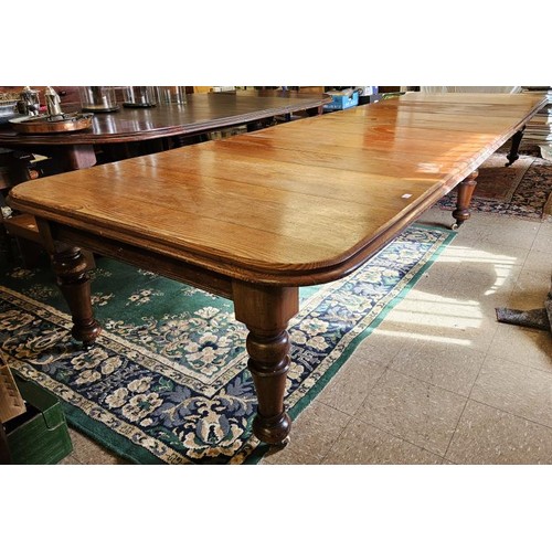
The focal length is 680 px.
How wide is the glass item on shelf at column 98, row 98, so I know how far to open the claw? A rough figure will do. Answer: around 26 cm
Across, is the long wooden dining table at column 271, row 212 bigger than 300 cm? Write 1 for yes and 0 for no. Answer: 0
ok so the long wooden dining table at column 271, row 212 and the glass item on shelf at column 98, row 98, which one is further away from the camera in this shot Answer: the glass item on shelf
